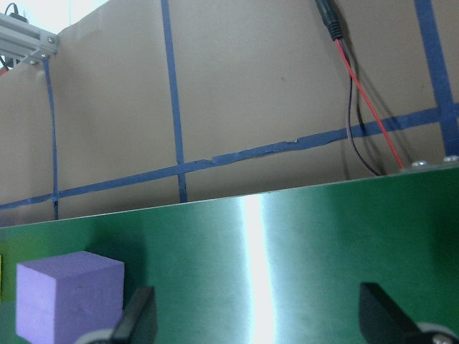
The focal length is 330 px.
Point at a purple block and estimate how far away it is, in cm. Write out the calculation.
Location: (66, 294)
Edge pixels: (16, 297), (122, 297)
Size in pixels = 122 − 16 = 106 px
Physical size ≈ 8.2 cm
Depth = focal length × physical size ÷ size in pixels = 330 × 8.2 ÷ 106 = 25.5 cm
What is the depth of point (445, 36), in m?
0.22
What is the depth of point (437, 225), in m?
0.16
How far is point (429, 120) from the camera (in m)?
0.23
